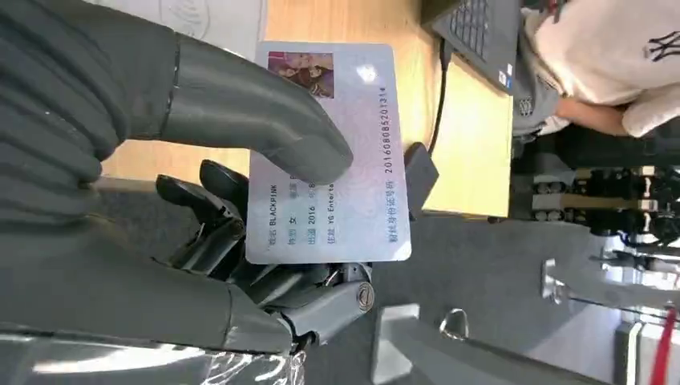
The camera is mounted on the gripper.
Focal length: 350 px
what is distance of the spot at 559,68 to the camera
[centimeters] Answer in a sentence.
The range from the camera to the spot at 559,68 is 80.1 centimeters.
I'd like the distance from the camera to the spot at 184,26. [centimeters] Answer in a sentence.
Along the camera's viewing axis, the spot at 184,26 is 20.7 centimeters out.
The spot at 559,68 from the spot at 184,26, distance? [centimeters] Answer in a sentence.
The actual distance between the spot at 559,68 and the spot at 184,26 is close to 86.8 centimeters.
The spot at 145,179 — depth? [centimeters] Answer in a sentence.
The spot at 145,179 sits 19.7 centimeters from the camera.
